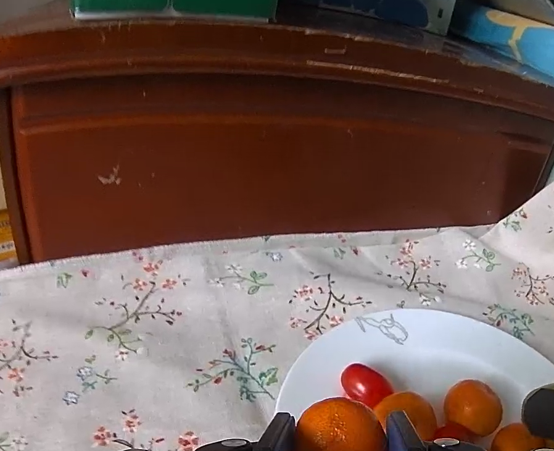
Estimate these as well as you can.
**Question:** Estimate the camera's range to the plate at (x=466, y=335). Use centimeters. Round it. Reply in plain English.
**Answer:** The depth of the plate at (x=466, y=335) is 28 cm.

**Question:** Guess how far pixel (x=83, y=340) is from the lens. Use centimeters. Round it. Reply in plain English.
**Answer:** Measured from the camera, pixel (x=83, y=340) is 25 cm away.

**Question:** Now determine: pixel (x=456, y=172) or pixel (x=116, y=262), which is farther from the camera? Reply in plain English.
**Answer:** Of pixel (x=456, y=172) and pixel (x=116, y=262), the camera is farther from pixel (x=456, y=172).

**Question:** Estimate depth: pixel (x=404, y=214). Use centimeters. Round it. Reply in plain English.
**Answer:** The range from the camera to pixel (x=404, y=214) is 37 cm.

